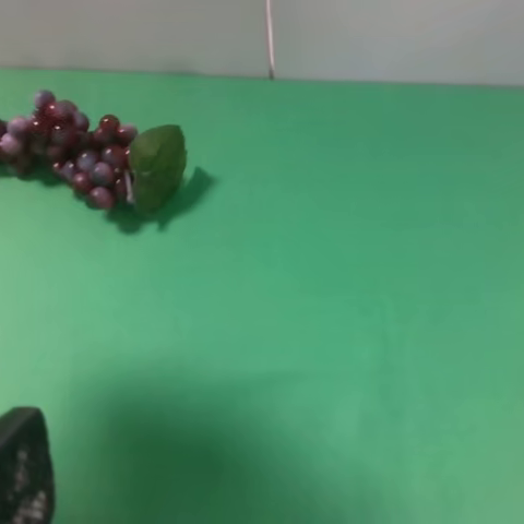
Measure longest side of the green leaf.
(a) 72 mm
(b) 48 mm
a
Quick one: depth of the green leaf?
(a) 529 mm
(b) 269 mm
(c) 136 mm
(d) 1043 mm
a
